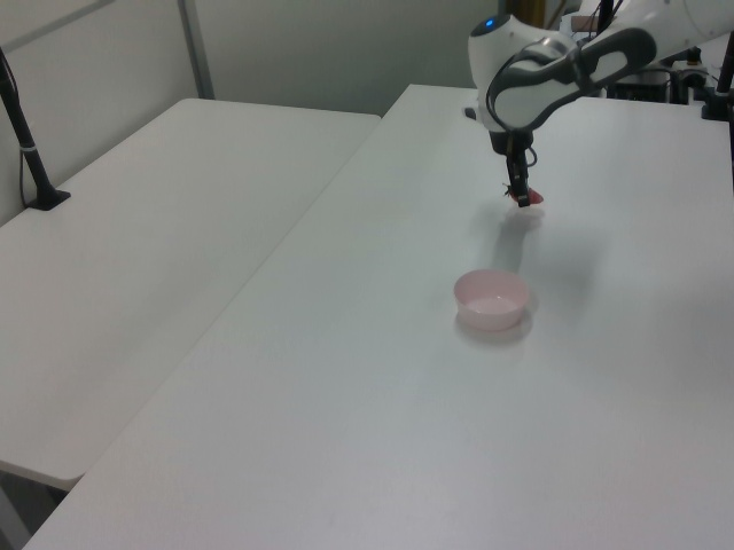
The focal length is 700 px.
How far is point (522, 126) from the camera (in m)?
1.077
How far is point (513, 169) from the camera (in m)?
1.266
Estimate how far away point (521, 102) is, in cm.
104.4
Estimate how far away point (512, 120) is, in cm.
107.3
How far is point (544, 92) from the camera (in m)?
1.022
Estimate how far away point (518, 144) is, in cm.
123.6
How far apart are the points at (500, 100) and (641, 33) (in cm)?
21.9
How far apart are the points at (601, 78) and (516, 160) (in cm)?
29.8
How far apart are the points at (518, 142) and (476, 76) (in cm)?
14.7
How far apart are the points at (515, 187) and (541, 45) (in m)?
0.269
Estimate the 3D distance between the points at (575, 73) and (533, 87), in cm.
6.4
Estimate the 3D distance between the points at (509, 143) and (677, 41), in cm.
35.8
